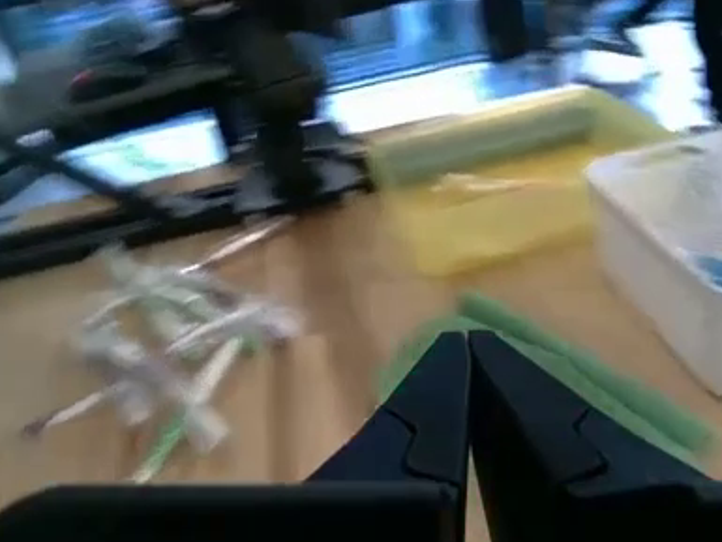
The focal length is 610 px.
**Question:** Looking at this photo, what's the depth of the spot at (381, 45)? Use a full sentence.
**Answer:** The spot at (381, 45) is at a depth of 138.7 inches.

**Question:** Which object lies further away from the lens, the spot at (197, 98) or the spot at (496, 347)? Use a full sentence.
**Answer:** Of the two, the spot at (197, 98) and the spot at (496, 347), the farther is the spot at (197, 98).

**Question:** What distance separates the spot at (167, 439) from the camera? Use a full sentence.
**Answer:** The spot at (167, 439) sits 16.1 inches from the camera.

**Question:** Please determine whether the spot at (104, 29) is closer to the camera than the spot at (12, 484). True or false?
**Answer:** False

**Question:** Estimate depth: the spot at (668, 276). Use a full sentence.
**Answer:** In camera coordinates, the spot at (668, 276) has a depth of 13.9 inches.

